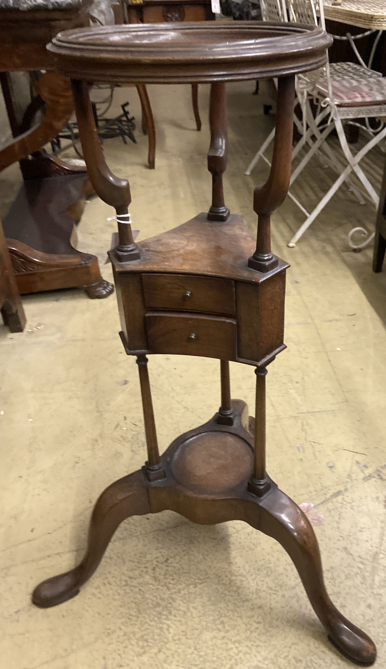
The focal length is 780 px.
In reality, the wooden cabinet near x=201, y=297 is 22 centimeters wide.
Based on the photo, the length of the small wooden drawer near x=189, y=294 is estimated at 12 centimeters.
Taking its longest dimension, the circular washstand top measures about 31 centimeters.
In this image, the depth of the small wooden drawer near x=189, y=294 is roughly 102 centimeters.
